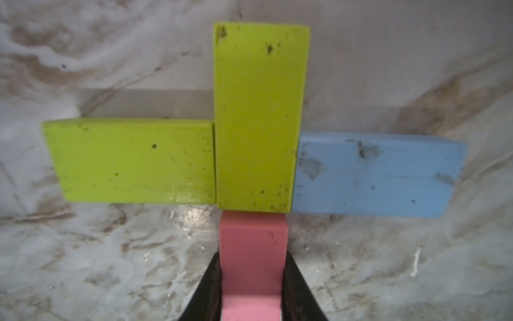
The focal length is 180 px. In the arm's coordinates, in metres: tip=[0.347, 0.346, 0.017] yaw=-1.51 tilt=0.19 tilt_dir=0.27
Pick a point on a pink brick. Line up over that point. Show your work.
Pink brick: pixel (254, 250)
Going straight down, the gripper lands at: (254, 261)
Error right in the image ≈ 0.000 m
Error up in the image ≈ 0.021 m
Image right, in the arm's axes = (cos(yaw), sin(yaw)) = (cos(-1.51), sin(-1.51)) = (0.061, -0.998)
Image up, in the arm's axes = (-sin(yaw), cos(yaw)) = (0.998, 0.061)
Move = error right × image right + error up × image up = 0.000 × (0.061, -0.998) + 0.021 × (0.998, 0.061) = (0.021, 0.001) m
New position = tip + move = (0.347, 0.346) + (0.021, 0.001) = (0.368, 0.347) m
Distance to move = √(0.021² + 0.001²) = 0.021 m
Lined up already (within 0.02 m)? 0.021 ≥ 0.02, so no
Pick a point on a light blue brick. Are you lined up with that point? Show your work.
Light blue brick: pixel (374, 175)
Going straight down, the gripper lands at: (254, 261)
Error right in the image ≈ 0.045 m
Error up in the image ≈ 0.051 m
Image right, in the arm's axes = (cos(yaw), sin(yaw)) = (cos(-1.51), sin(-1.51)) = (0.061, -0.998)
Image up, in the arm's axes = (-sin(yaw), cos(yaw)) = (0.998, 0.061)
Move = error right × image right + error up × image up = 0.045 × (0.061, -0.998) + 0.051 × (0.998, 0.061) = (0.054, -0.042) m
New position = tip + move = (0.347, 0.346) + (0.054, -0.042) = (0.401, 0.304) m
Distance to move = √(0.054² + (-0.042)²) = 0.068 m
Lined up (within 0.02 m)? 0.068 ≥ 0.02, so no
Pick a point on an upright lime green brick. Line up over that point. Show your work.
Upright lime green brick: pixel (258, 111)
Going straight down, the gripper lands at: (254, 261)
Error right in the image ≈ 0.001 m
Error up in the image ≈ 0.073 m
Image right, in the arm's axes = (cos(yaw), sin(yaw)) = (cos(-1.51), sin(-1.51)) = (0.061, -0.998)
Image up, in the arm's axes = (-sin(yaw), cos(yaw)) = (0.998, 0.061)
Move = error right × image right + error up × image up = 0.001 × (0.061, -0.998) + 0.073 × (0.998, 0.061) = (0.073, 0.003) m
New position = tip + move = (0.347, 0.346) + (0.073, 0.003) = (0.420, 0.349) m
Distance to move = √(0.073² + 0.003²) = 0.073 m
Lined up already (within 0.02 m)? 0.073 ≥ 0.02, so no
